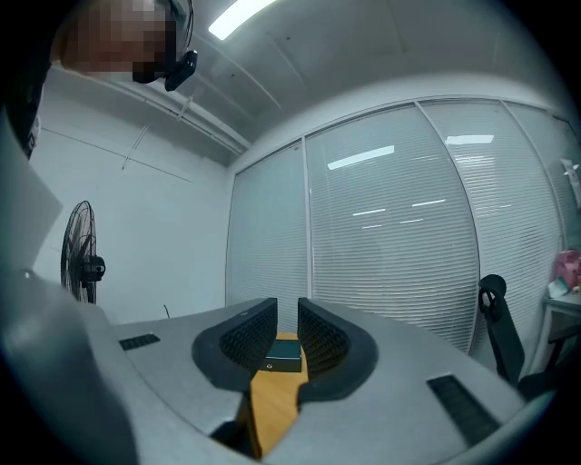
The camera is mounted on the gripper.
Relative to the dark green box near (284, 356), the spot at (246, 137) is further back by 1.502 m.
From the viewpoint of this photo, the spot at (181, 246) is 1.311 m away.
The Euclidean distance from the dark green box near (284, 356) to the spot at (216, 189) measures 2.041 m.
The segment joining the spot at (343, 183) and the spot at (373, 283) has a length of 0.710 m.
